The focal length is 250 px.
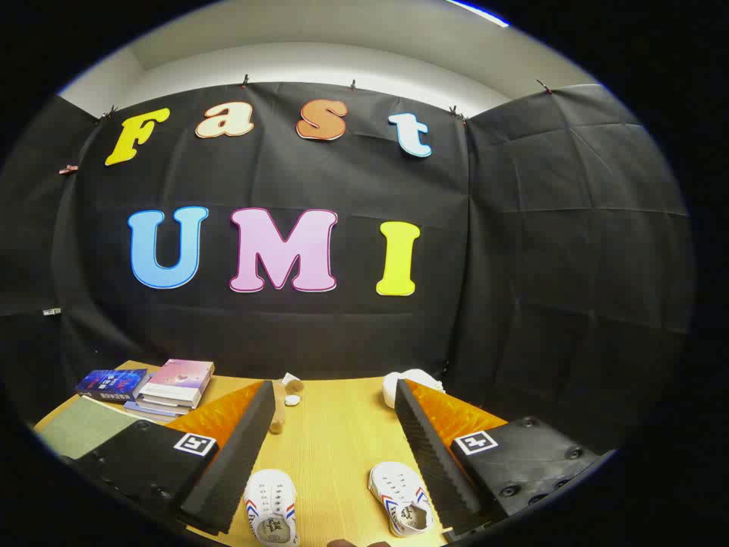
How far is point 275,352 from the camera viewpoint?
0.796m

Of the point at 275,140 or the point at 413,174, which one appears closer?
the point at 275,140

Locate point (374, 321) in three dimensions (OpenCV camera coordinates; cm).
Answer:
(4.0, 20.5, 91.0)

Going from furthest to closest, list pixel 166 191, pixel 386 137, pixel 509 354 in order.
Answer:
pixel 386 137 > pixel 509 354 > pixel 166 191

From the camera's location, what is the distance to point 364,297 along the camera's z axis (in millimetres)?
895

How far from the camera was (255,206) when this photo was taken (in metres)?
0.760

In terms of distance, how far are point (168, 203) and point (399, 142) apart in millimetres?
953

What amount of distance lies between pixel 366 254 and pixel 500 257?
543 mm

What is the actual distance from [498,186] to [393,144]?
1.599 feet

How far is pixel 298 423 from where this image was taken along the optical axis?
1.629 ft

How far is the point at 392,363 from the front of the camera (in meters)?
0.944

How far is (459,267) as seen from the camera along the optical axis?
1.029 m

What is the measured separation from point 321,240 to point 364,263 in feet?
0.582

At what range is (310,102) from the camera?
31.16 inches

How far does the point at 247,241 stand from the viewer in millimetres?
755

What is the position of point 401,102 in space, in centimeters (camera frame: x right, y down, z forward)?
(20.8, -96.2, 94.0)

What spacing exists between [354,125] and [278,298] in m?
0.842

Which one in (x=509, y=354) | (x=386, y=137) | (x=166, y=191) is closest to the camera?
(x=166, y=191)

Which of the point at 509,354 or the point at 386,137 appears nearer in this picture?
the point at 509,354

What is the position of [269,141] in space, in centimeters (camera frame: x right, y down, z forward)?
(-33.7, -56.8, 75.4)

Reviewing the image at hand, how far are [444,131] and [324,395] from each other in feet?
4.510

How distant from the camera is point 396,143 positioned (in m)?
0.921

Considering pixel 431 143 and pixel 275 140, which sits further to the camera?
pixel 431 143
